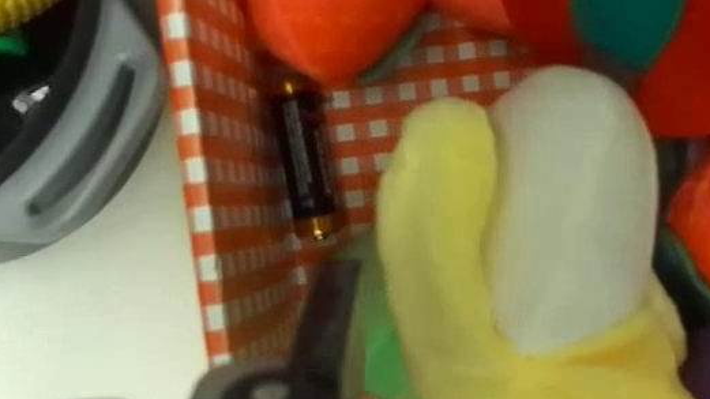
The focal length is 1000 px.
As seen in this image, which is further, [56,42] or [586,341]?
[56,42]

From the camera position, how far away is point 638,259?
0.204m

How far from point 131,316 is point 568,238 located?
0.163 meters

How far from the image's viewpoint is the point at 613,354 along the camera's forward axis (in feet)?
0.659

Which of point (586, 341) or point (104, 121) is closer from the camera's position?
point (586, 341)

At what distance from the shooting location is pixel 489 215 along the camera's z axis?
199mm

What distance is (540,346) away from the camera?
19.6 cm

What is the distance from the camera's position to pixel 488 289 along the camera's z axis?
0.198 metres

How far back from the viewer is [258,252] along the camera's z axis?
25.8cm

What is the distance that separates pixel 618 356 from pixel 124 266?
0.545 feet

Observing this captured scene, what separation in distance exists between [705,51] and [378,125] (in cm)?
12.1

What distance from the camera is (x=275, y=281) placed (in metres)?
0.277

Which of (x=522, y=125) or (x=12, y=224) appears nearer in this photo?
(x=522, y=125)

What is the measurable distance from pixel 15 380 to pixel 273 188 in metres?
0.097

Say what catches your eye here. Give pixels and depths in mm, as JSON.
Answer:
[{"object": "checked carton box", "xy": [188, 26], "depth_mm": 220}, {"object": "small battery", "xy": [305, 164], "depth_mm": 299}, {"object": "banana plush toy", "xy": [534, 381], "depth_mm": 197}]

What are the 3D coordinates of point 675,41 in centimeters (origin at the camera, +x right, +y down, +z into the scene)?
(7.0, -3.5, 21.2)

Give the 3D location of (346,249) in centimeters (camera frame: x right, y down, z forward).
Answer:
(-0.2, 1.4, 28.6)

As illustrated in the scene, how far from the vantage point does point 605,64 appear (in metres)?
0.226
